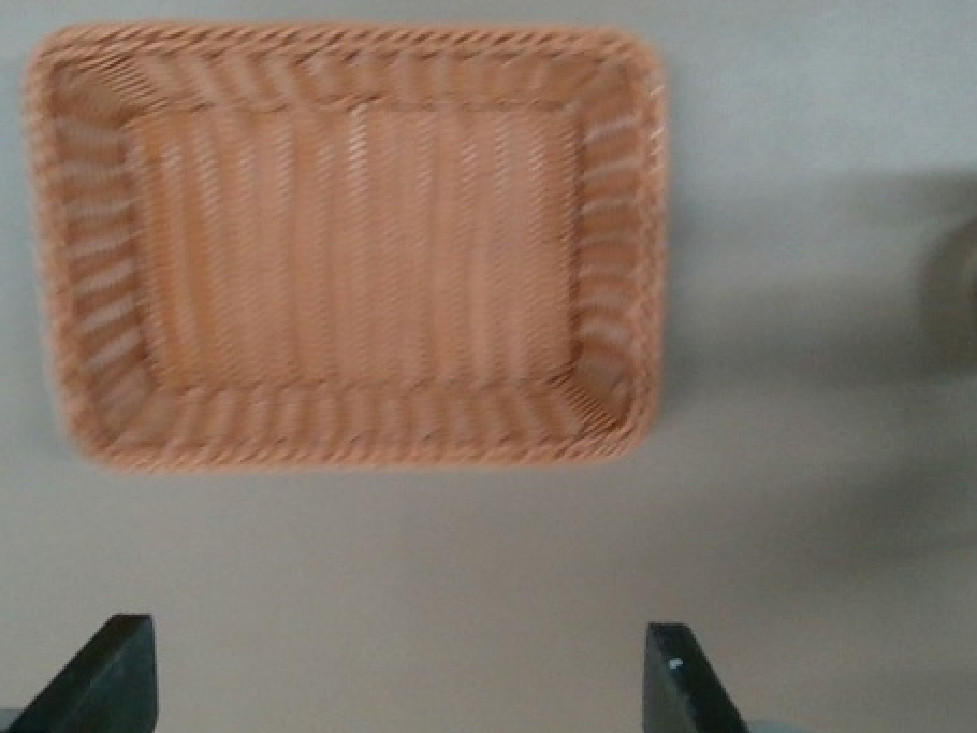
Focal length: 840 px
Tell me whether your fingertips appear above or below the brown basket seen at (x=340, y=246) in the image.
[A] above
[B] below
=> B
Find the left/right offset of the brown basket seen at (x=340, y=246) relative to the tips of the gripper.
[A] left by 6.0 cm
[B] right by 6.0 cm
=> A
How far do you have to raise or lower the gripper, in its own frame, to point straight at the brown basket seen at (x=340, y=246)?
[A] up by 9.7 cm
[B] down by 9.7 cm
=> A
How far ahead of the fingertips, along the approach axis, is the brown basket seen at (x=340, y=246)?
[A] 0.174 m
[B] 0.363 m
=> B
